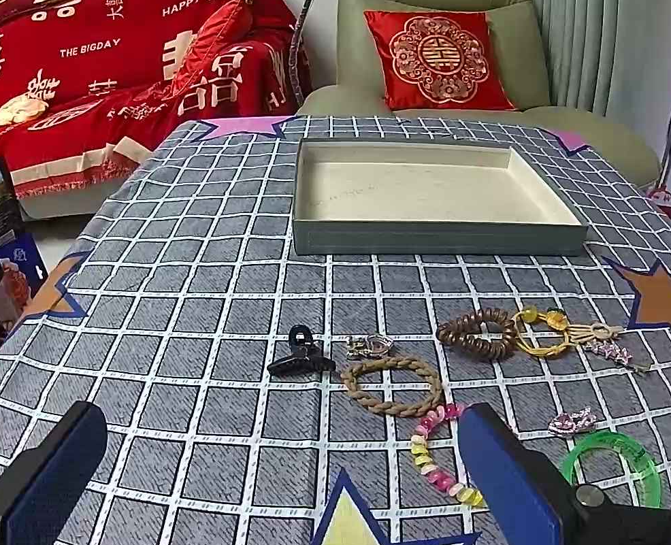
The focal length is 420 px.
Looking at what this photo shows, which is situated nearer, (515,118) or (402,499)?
(402,499)

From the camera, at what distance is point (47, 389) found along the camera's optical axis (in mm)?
237

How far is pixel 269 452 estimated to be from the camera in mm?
218

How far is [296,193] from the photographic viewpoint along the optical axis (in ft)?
1.296

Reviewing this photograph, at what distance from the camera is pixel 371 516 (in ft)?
0.622

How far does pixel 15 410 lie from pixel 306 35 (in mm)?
1802

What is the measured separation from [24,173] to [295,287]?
1299 mm

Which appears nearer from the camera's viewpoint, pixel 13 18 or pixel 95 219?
pixel 95 219

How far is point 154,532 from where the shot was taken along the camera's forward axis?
0.565 ft

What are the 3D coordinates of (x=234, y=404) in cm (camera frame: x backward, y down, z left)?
(-24.4, 8.2, 6.1)

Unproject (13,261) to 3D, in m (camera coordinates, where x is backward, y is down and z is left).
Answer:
(-0.531, -0.022, 0.514)

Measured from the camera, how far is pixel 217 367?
0.267 m

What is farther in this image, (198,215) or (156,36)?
(156,36)

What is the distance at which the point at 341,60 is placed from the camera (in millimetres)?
1313

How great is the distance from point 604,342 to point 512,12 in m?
1.443

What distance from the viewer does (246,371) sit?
0.872 ft

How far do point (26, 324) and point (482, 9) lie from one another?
1.572 metres

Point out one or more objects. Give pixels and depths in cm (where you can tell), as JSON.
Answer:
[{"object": "pastel bead bracelet", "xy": [439, 455]}, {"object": "yellow flower bracelet", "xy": [544, 335]}, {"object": "green bangle", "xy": [612, 465]}, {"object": "pink brooch", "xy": [574, 420], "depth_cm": 22.5}, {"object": "braided rope bracelet", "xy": [391, 384]}, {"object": "brown coil band", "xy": [476, 332]}]
